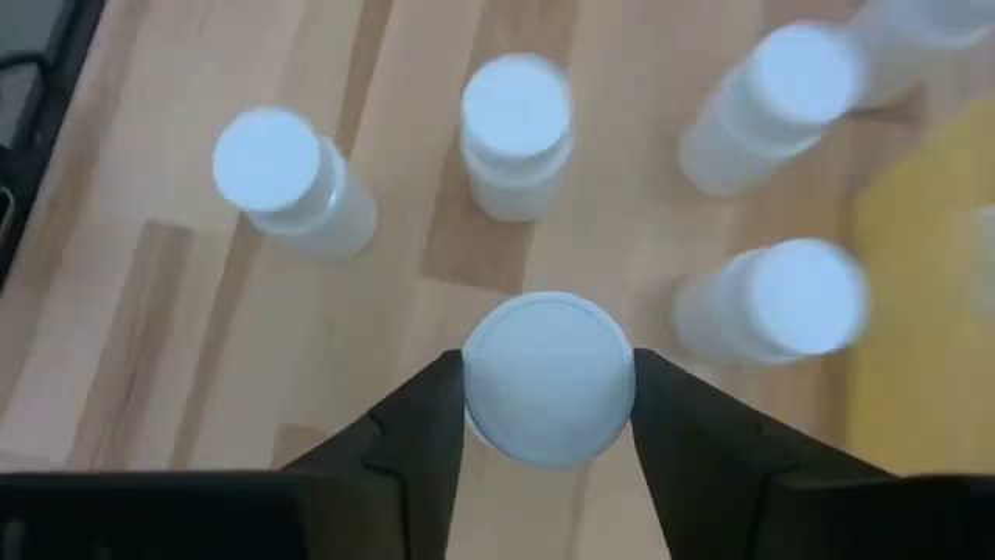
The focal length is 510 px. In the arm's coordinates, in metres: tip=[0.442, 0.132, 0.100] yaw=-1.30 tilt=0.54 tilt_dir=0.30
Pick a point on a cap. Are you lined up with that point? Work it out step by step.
Cap: pixel (548, 350)
Going straight down, the gripper lands at: (549, 369)
Offset right in the image: about -0.001 m
Offset up in the image: about 0.004 m
Image right, in the arm's axes = (cos(yaw), sin(yaw)) = (cos(-1.30), sin(-1.30)) = (0.267, -0.964)
Image up, in the arm's axes = (-sin(yaw), cos(yaw)) = (0.964, 0.267)
Move = offset right * image right + offset up * image up = -0.001 * (0.267, -0.964) + 0.004 * (0.964, 0.267) = (0.004, 0.002) m
New position = tip + move = (0.442, 0.132) + (0.004, 0.002) = (0.446, 0.134) m
Length of the move = sqrt(0.004^2 + 0.002^2) = 0.004 m
Lined up (within 0.02 m)? 0.004 < 0.02, so yes
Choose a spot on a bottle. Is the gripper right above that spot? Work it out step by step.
Bottle: pixel (285, 179)
Going straight down, the gripper lands at: (549, 369)
Offset right in the image: about -0.079 m
Offset up in the image: about 0.059 m
Image right, in the arm's axes = (cos(yaw), sin(yaw)) = (cos(-1.30), sin(-1.30)) = (0.267, -0.964)
Image up, in the arm's axes = (-sin(yaw), cos(yaw)) = (0.964, 0.267)
Move = offset right * image right + offset up * image up = -0.079 * (0.267, -0.964) + 0.059 * (0.964, 0.267) = (0.036, 0.092) m
New position = tip + move = (0.442, 0.132) + (0.036, 0.092) = (0.478, 0.224) m
Length of the move = sqrt(0.036^2 + 0.092^2) = 0.099 m
Lined up (within 0.02 m)? 0.099 >= 0.02, so no
